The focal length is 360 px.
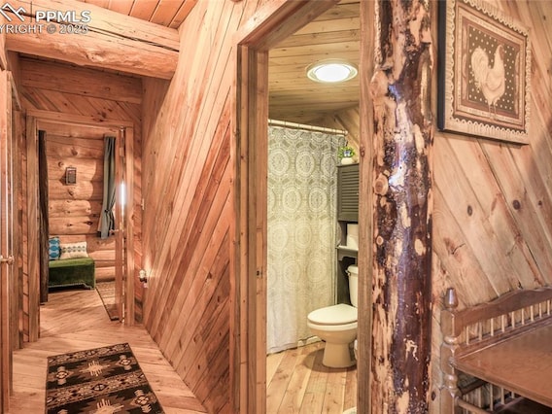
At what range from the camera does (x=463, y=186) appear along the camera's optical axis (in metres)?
1.17

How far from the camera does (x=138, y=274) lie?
4.11 meters

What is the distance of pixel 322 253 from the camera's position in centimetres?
359

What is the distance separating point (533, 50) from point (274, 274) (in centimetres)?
251

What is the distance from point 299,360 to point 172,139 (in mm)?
2221

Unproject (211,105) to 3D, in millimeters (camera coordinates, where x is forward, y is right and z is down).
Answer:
(2286, -409, -643)

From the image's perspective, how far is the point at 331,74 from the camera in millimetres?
3003

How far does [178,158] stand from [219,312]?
1.32 m

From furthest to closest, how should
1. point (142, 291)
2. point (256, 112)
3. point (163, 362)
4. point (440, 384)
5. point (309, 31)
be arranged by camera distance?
1. point (142, 291)
2. point (163, 362)
3. point (309, 31)
4. point (256, 112)
5. point (440, 384)

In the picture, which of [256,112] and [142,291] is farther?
[142,291]

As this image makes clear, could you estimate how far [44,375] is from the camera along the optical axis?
292cm

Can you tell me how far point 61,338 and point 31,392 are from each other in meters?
1.10

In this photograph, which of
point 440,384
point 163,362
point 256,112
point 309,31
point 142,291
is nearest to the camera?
point 440,384

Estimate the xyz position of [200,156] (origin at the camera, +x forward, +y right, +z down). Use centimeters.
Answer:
(246, -51, -34)

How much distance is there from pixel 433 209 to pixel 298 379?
2.25 metres

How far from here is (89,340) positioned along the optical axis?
3.64 m

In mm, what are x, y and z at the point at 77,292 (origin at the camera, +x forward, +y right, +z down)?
(5561, -3050, 1306)

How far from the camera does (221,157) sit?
215cm

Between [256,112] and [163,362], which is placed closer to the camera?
[256,112]

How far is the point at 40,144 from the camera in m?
5.01

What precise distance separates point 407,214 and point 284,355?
8.70ft

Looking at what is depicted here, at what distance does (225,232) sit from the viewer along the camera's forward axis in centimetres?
209

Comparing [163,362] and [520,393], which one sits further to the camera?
[163,362]
